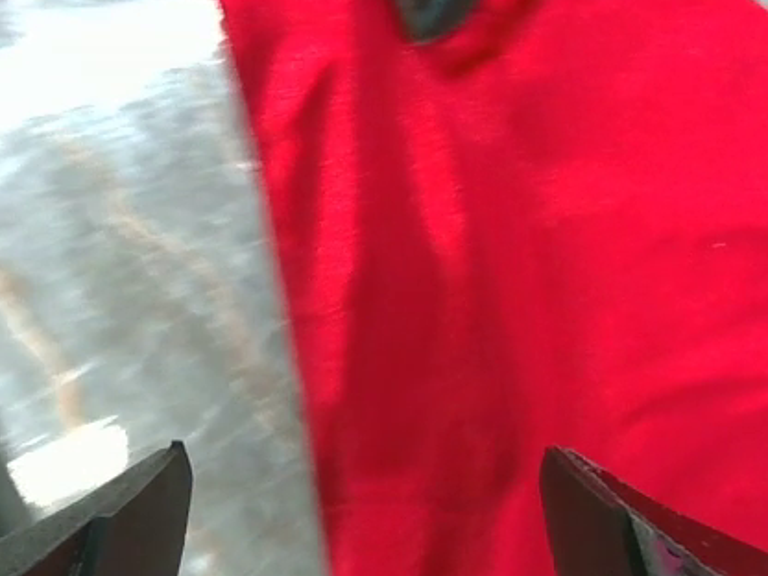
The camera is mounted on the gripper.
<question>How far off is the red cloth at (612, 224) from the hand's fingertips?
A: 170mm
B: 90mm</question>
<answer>B</answer>
